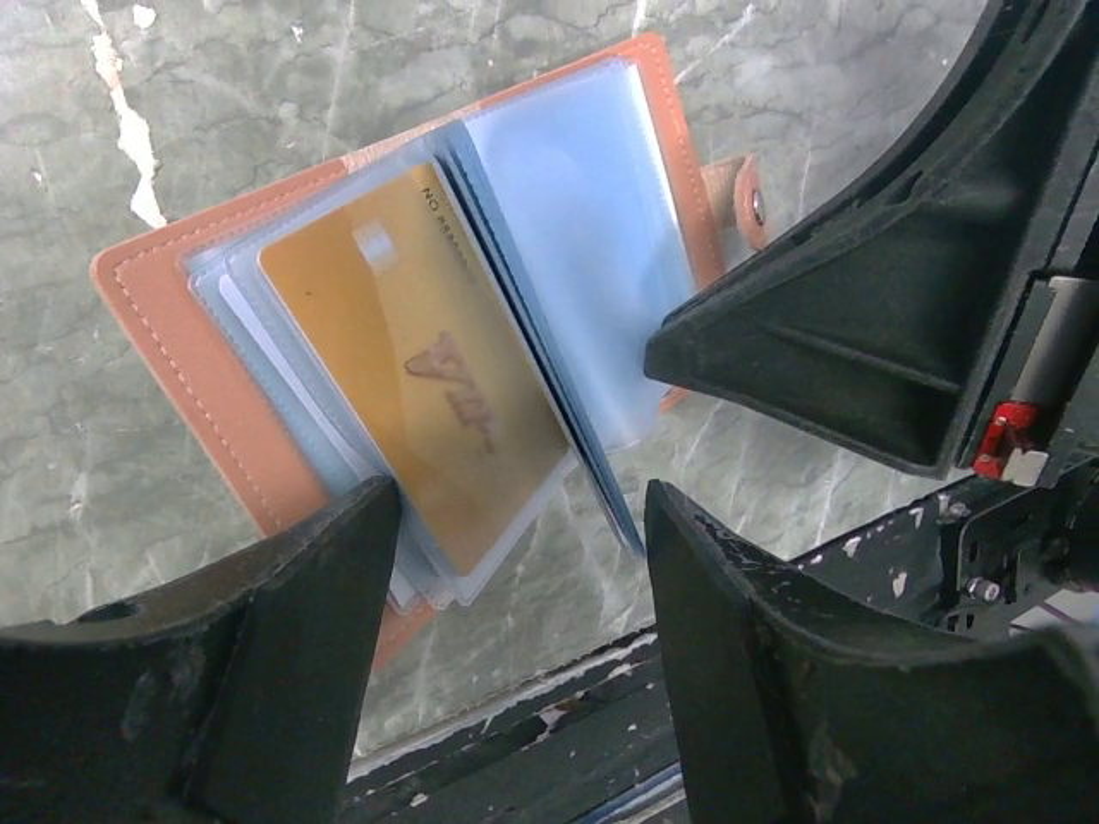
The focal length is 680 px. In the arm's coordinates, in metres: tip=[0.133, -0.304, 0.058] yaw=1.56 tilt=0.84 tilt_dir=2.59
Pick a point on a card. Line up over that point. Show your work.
Card: at (409, 330)
Going straight down, the gripper lands at: (486, 465)
Error right in the image: about -0.021 m
Error up in the image: about 0.037 m
Image right, in the arm's axes = (cos(yaw), sin(yaw)) = (cos(1.56), sin(1.56)) = (0.011, 1.000)
Image up, in the arm's axes = (-sin(yaw), cos(yaw)) = (-1.000, 0.011)
Move = error right * image right + error up * image up = -0.021 * (0.011, 1.000) + 0.037 * (-1.000, 0.011) = (-0.037, -0.021) m
Goal = tip + move = (0.133, -0.304) + (-0.037, -0.021) = (0.096, -0.325) m
Distance to move = sqrt((-0.037)^2 + (-0.021)^2) = 0.043 m
Lined up before moving (within 0.02 m)? 0.043 >= 0.02, so no
